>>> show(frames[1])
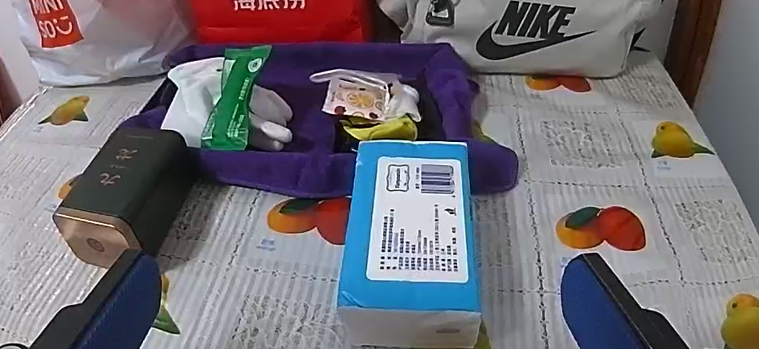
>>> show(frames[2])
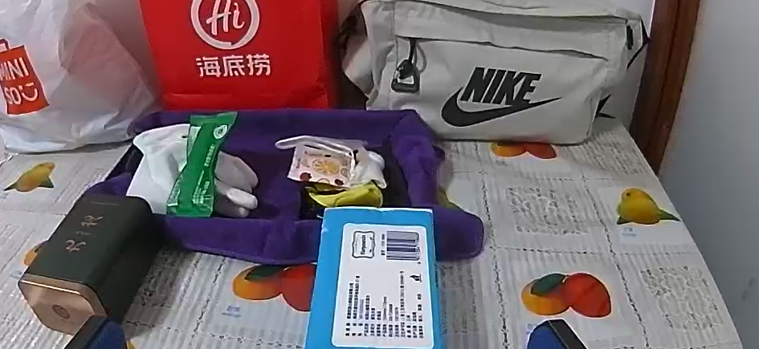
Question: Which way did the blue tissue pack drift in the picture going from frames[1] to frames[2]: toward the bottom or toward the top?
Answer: toward the bottom

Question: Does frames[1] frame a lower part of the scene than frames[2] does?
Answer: yes

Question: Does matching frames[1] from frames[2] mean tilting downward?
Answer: yes

